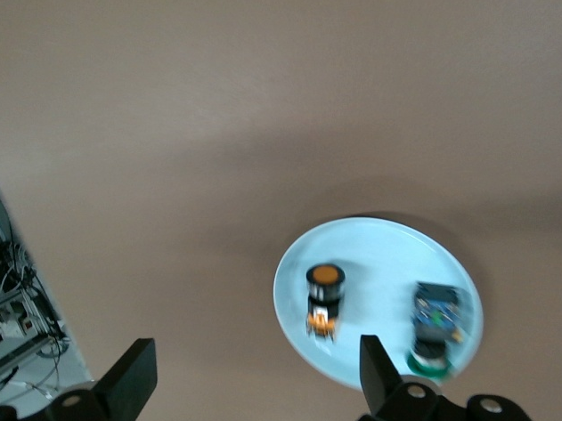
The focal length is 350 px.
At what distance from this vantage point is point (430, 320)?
0.283 meters

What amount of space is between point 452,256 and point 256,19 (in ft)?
0.821

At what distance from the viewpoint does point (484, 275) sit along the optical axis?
285mm

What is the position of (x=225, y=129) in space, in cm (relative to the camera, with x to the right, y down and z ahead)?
(-5.2, -7.7, 32.8)

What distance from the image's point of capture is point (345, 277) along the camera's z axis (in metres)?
0.302

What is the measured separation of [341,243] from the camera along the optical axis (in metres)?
0.317

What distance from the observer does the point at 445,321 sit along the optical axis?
279 millimetres

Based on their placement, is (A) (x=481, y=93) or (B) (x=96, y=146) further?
(B) (x=96, y=146)

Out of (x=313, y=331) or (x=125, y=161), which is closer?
(x=313, y=331)

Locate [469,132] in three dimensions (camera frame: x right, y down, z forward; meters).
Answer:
(0.141, -0.058, 0.255)

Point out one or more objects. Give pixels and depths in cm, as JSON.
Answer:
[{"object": "light blue plate", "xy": [378, 255], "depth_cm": 30.9}, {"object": "green cap", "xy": [428, 368], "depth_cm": 29.5}, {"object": "orange switch", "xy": [324, 298], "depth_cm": 30.0}]

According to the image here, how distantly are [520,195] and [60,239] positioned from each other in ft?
1.754

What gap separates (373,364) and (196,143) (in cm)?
27.9

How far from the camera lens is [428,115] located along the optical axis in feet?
0.859

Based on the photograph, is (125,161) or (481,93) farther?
(125,161)

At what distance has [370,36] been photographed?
259 millimetres

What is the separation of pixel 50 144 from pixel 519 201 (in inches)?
19.55

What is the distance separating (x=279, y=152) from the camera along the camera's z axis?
316 mm
